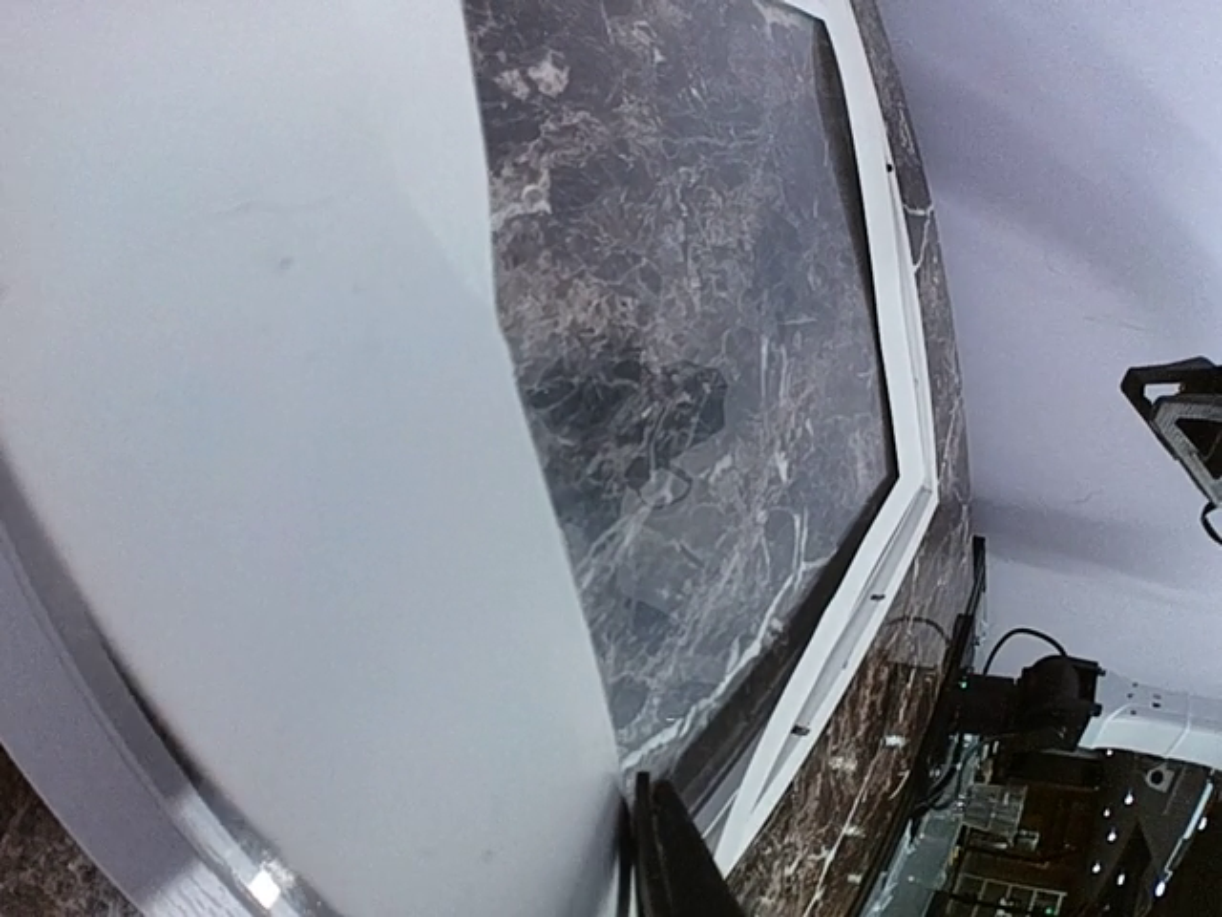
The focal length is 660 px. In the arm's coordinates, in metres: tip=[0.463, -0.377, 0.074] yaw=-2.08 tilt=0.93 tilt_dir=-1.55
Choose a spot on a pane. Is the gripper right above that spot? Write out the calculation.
Pane: pixel (684, 295)
Going straight down, the gripper lands at: (426, 725)
Offset right in the picture ≈ 0.095 m
Offset up in the picture ≈ 0.105 m
Picture right, in the arm's axes = (cos(yaw), sin(yaw)) = (cos(-2.08), sin(-2.08)) = (-0.487, -0.873)
Picture up, in the arm's axes = (-sin(yaw), cos(yaw)) = (0.873, -0.487)
Move = offset right * picture right + offset up * picture up = 0.095 * (-0.487, -0.873) + 0.105 * (0.873, -0.487) = (0.045, -0.134) m
New position = tip + move = (0.463, -0.377) + (0.045, -0.134) = (0.508, -0.511) m
Length of the move = sqrt(0.045^2 + (-0.134)^2) = 0.141 m
Lined up (within 0.02 m)? 0.141 >= 0.02, so no
